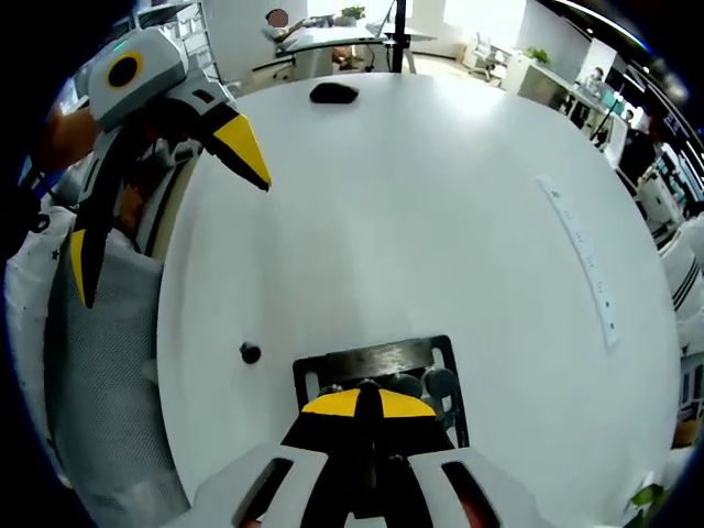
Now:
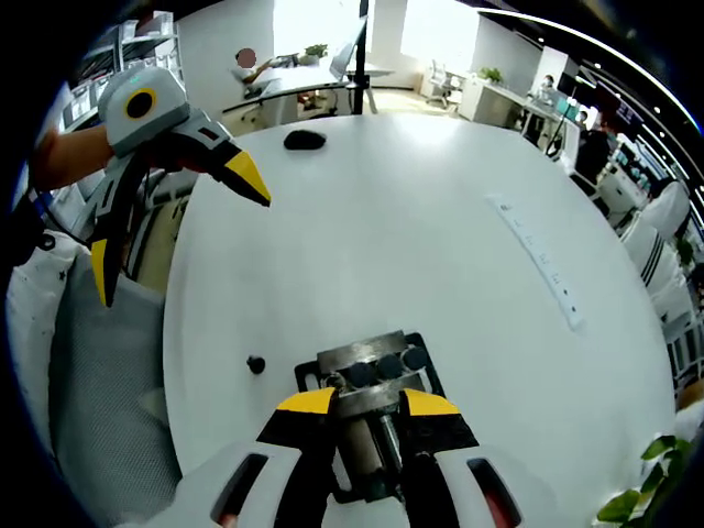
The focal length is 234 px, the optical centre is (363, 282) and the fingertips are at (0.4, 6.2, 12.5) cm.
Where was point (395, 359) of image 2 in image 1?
[416, 382]
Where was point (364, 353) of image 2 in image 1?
[378, 364]
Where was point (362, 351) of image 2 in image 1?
[375, 361]
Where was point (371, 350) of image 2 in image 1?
[387, 360]
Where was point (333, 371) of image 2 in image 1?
[337, 381]
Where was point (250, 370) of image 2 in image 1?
[243, 359]
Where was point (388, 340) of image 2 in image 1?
[411, 349]
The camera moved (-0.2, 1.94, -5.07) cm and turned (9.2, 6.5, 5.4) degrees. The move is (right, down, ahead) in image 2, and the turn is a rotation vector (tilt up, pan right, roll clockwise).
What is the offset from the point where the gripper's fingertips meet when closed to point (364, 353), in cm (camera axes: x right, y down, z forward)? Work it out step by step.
Same point in image 1: (378, 364)
Lens distortion: small
Without the rotation = (378, 364) rotated by (-9.2, -6.5, -5.4) degrees = (362, 408)
Parallax in y = 408 − 353 = 55 px
Pixels from centre = 408 − 282 = 126 px
Depth = (focal length × move down − pixels from centre × move ahead) / parallax = (234 × 1.94 − 126 × (-5.07)) / 55 = (453.96 − (-638.82)) / 55 = 1092.78 / 55 = 19.9 cm
Right of the camera ≈ 0.1 cm
Down from the camera ≈ 6.2 cm
Offset = (right, down, depth) − fingertips = (0.1, 6.2, 19.9) − (0.4, 6.2, 12.5) = (-0.3, 0.0, 7.4) cm
Between the fingers? no
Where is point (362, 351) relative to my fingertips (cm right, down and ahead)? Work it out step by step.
Same point in image 1: (375, 361)
Lens distortion: small
Without the rotation = (375, 361) rotated by (-9.2, -6.5, -5.4) degrees = (358, 405)
Parallax in y = 405 − 351 = 54 px
Pixels from centre = 405 − 282 = 123 px
Depth = (focal length × move down − pixels from centre × move ahead) / parallax = (234 × 1.94 − 123 × (-5.07)) / 54 = (453.96 − (-623.61)) / 54 = 1077.57 / 54 = 20.0 cm
Right of the camera ≈ -0.1 cm
Down from the camera ≈ 6.1 cm
Offset = (right, down, depth) − fingertips = (-0.1, 6.1, 20.0) − (0.4, 6.2, 12.5) = (-0.5, -0.1, 7.5) cm
Between the fingers? no
